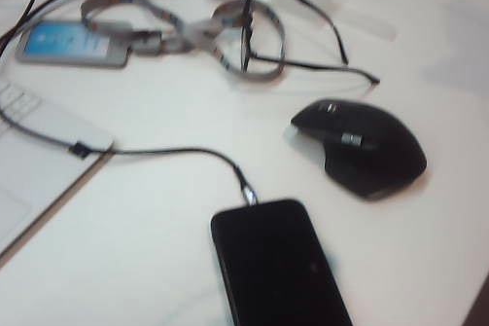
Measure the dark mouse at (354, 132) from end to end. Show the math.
Actual size ≈ 10.1 cm
Edge pixels: (331, 99), (395, 190)
Size in the image = √((395 - 331)² + (190 - 99)²) = 111 px
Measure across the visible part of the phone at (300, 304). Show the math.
Actual size ≈ 8.1 cm
Edge pixels: (234, 322), (339, 294)
Size in the image = √((339 - 234)² + (322 - 294)²) = 109 px
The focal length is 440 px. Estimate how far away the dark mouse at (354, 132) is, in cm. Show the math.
Depth = focal length × actual size / size in the image = 440 × 10.1 / 111 = 40.0 cm
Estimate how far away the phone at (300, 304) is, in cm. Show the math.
Depth = focal length × actual size / size in the image = 440 × 8.1 / 109 = 32.7 cm
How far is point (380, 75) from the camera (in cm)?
47.2
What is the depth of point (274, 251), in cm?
34.5
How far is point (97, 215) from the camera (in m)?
0.362
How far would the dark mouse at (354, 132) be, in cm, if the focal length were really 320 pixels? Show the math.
Depth = focal length × actual size / size in the image = 320 × 10.1 / 111 = 29.1 cm
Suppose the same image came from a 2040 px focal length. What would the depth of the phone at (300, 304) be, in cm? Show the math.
Depth = focal length × actual size / size in the image = 2040 × 8.1 / 109 = 151.6 cm
